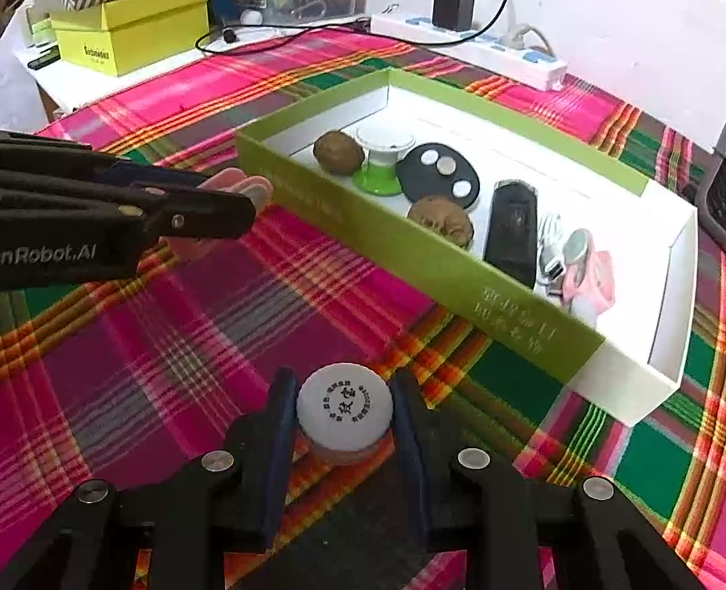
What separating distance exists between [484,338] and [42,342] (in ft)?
0.667

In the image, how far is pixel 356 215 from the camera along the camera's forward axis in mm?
181

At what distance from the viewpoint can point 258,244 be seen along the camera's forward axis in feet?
0.663

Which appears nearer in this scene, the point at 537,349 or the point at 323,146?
the point at 537,349

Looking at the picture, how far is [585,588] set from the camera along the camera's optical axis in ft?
0.166

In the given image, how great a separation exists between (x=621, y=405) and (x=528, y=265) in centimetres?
7.4

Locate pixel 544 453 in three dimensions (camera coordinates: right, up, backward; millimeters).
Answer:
(69, -60, -139)

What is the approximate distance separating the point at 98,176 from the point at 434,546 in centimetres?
16.4

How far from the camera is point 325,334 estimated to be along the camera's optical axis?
170 millimetres

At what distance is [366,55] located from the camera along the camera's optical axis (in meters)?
0.406

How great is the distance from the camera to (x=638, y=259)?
0.210 metres

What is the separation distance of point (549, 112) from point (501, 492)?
37.2cm

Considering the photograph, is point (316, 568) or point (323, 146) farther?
point (323, 146)

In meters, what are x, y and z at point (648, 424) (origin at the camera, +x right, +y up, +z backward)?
(0.125, -0.058, -0.145)

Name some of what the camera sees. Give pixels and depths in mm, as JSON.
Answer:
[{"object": "white cap", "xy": [343, 408], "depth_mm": 111}]

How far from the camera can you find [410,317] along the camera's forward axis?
17.8cm

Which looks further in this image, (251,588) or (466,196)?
(466,196)

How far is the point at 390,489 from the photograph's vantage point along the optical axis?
0.430 ft
